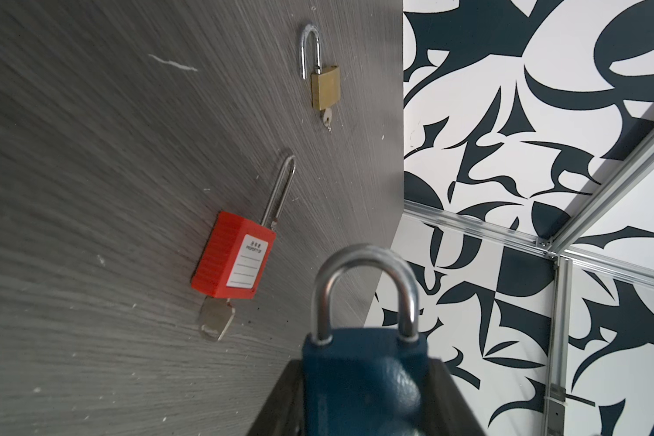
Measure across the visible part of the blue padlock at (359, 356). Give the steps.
Physical size ≈ 3.6 cm
Edges: (302, 356), (427, 356)
Size in the image = 427 − 302 = 125 px
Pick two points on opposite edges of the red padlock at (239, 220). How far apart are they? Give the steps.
Physical size ≈ 4.0 cm
Edges: (220, 212), (275, 235)
Size in the image = √((275 − 220)² + (235 − 212)²) = 60 px
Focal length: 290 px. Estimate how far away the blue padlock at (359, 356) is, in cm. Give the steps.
Depth = focal length × physical size / size in the image = 290 × 3.6 / 125 = 8.4 cm
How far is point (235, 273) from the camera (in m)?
0.177
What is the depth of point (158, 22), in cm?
12.3
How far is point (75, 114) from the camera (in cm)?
10.5
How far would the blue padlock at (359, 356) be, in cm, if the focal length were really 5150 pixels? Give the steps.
Depth = focal length × physical size / size in the image = 5150 × 3.6 / 125 = 148.3 cm
